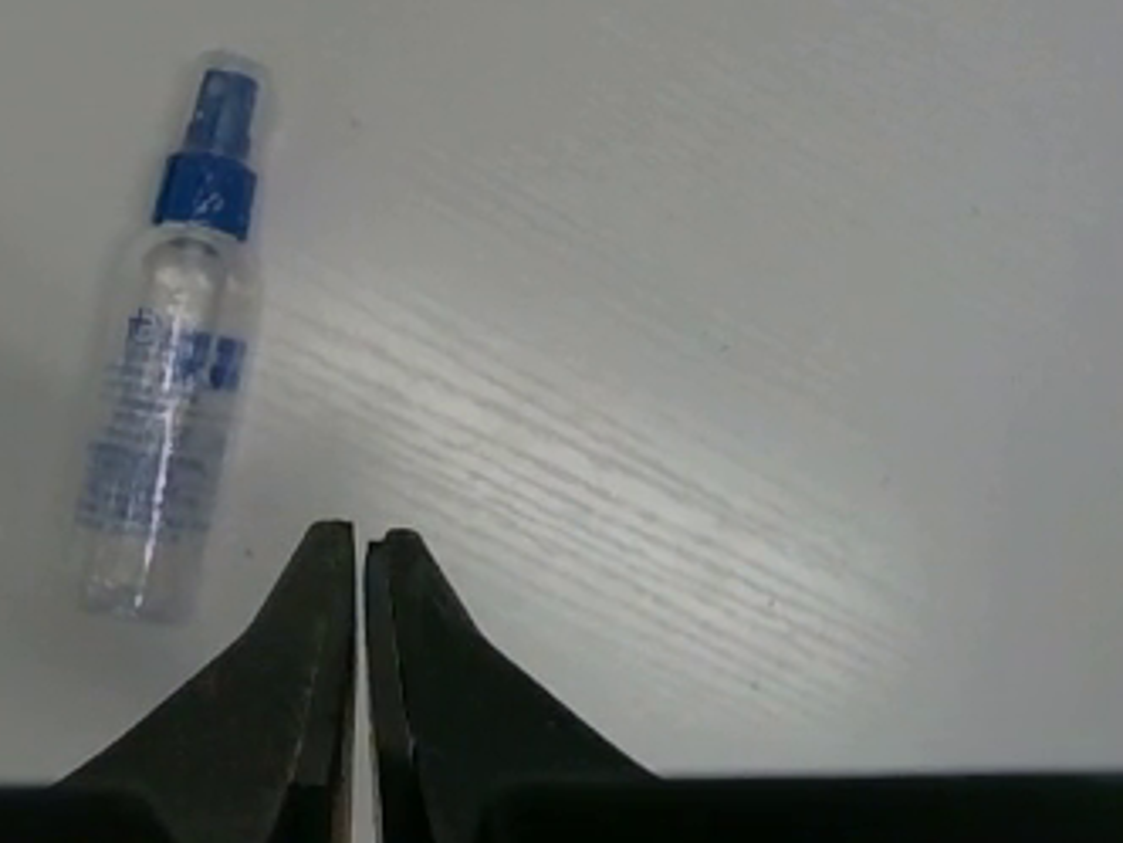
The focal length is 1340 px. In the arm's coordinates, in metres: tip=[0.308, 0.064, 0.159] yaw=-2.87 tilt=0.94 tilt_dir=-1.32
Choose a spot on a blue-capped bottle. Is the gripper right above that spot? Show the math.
Blue-capped bottle: at (174, 367)
Going straight down, the gripper lands at: (352, 514)
Error right in the picture ~ -0.039 m
Error up in the picture ~ 0.034 m
Picture right, in the arm's axes = (cos(yaw), sin(yaw)) = (cos(-2.87), sin(-2.87)) = (-0.963, -0.268)
Picture up, in the arm's axes = (-sin(yaw), cos(yaw)) = (0.268, -0.963)
Move = error right * picture right + error up * picture up = -0.039 * (-0.963, -0.268) + 0.034 * (0.268, -0.963) = (0.047, -0.022) m
New position = tip + move = (0.308, 0.064) + (0.047, -0.022) = (0.355, 0.042) m
Length of the move = sqrt(0.047**2 + (-0.022)**2) = 0.052 m
Lined up (within 0.02 m)? 0.052 >= 0.02, so no
